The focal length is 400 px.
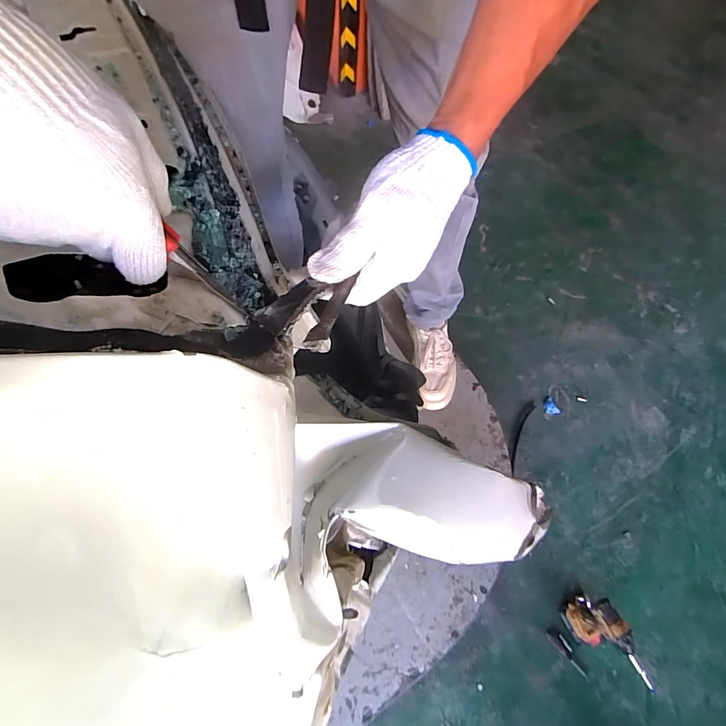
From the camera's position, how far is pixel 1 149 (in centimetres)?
17.3

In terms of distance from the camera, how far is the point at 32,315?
206mm

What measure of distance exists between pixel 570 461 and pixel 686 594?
514mm

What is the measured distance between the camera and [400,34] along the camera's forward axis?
454 millimetres

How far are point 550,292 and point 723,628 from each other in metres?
1.43

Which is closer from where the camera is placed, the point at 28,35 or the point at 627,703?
the point at 28,35

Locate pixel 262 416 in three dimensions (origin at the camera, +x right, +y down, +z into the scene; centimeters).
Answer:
(-5.7, 3.1, 23.1)

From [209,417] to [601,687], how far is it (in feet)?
5.07

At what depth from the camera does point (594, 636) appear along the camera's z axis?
1177 mm

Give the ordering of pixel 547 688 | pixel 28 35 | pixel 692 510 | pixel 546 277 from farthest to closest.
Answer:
1. pixel 546 277
2. pixel 692 510
3. pixel 547 688
4. pixel 28 35

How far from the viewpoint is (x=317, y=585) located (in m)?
0.28

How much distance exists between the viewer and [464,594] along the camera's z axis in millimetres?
1167

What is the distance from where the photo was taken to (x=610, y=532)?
143.0 cm

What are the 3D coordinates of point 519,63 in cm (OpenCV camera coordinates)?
(10.4, -19.9, 26.9)

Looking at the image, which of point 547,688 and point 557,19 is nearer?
point 557,19

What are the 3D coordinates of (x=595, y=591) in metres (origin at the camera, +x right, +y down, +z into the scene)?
(0.763, 0.747, 1.325)

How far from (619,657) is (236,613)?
56.70 inches

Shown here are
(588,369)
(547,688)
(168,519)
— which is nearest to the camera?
(168,519)

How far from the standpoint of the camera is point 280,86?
1.634 ft

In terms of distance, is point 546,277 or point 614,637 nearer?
point 614,637

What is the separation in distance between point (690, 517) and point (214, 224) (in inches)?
71.84

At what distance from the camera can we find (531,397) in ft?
5.53

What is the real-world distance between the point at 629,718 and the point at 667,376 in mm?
1265
